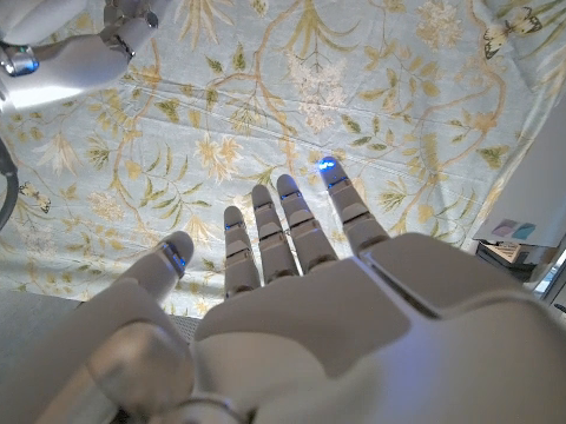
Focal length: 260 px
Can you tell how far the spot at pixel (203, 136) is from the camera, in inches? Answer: 22 inches
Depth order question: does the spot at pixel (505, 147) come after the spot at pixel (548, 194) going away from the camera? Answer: No
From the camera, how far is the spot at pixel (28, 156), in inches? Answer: 22 inches
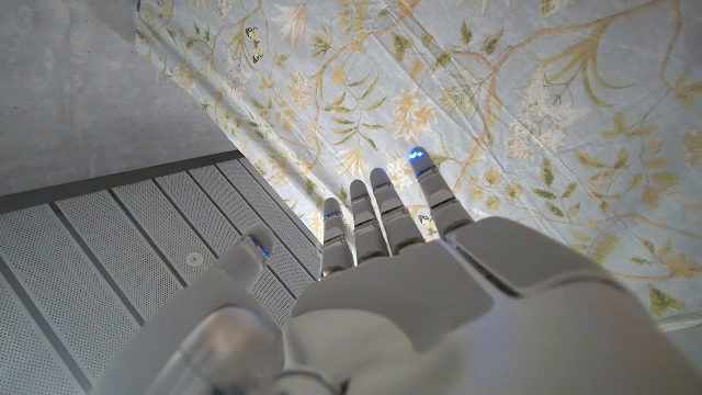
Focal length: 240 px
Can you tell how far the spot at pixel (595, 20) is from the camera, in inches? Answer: 16 inches
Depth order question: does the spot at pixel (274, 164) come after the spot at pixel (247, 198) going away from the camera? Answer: No
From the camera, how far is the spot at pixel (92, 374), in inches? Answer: 33 inches
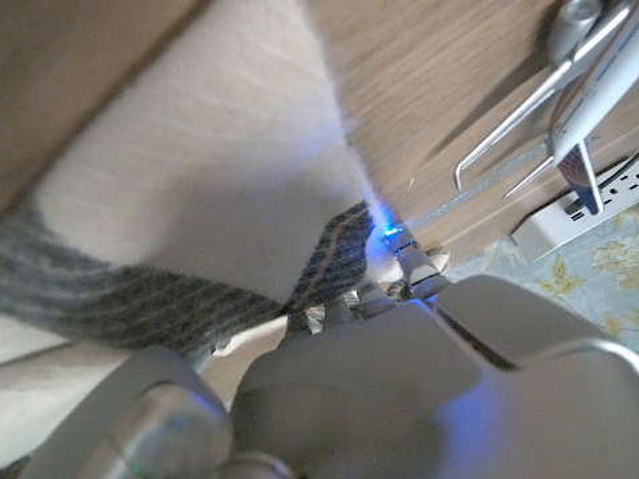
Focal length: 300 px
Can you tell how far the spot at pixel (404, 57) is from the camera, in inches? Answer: 3 inches
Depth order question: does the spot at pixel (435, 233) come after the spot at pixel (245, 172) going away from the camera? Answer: Yes
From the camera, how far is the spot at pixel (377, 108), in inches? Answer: 4 inches
